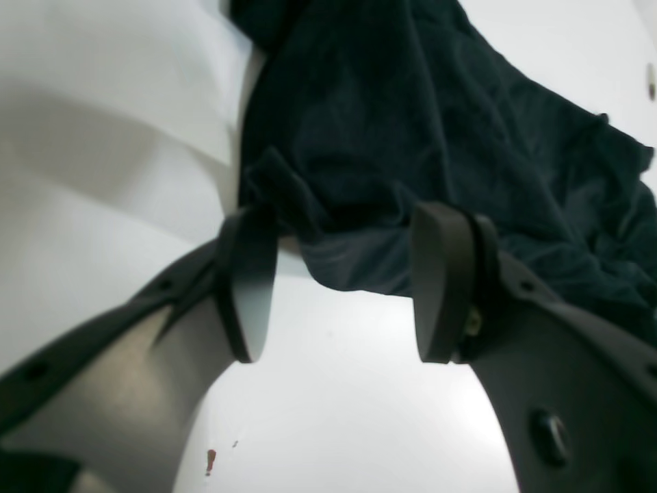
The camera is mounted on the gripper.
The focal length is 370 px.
Prompt: Are the camera and pixel (569, 263) separated by more than 700 millimeters?
Response: No.

Prompt: distance from camera to pixel (122, 24)? No need to be exact. Reply in plain English.
Response: Looks like 142 millimeters.

Prompt: Range to pixel (501, 126)? No need to be exact. Reply in plain English.
Response: It's roughly 236 millimeters from the lens.

Prompt: Say the depth of pixel (457, 279). No need to be exact. Reply in plain English.
Response: It's roughly 83 millimeters from the lens.

Prompt: Compute the depth of pixel (74, 96) in camera coordinates. No need to be exact. Reply in plain English.
Response: It's roughly 134 millimeters from the lens.

Prompt: How far from the camera would you say pixel (397, 415) is? No need to be exact. Reply in plain English.
Response: About 219 millimeters.

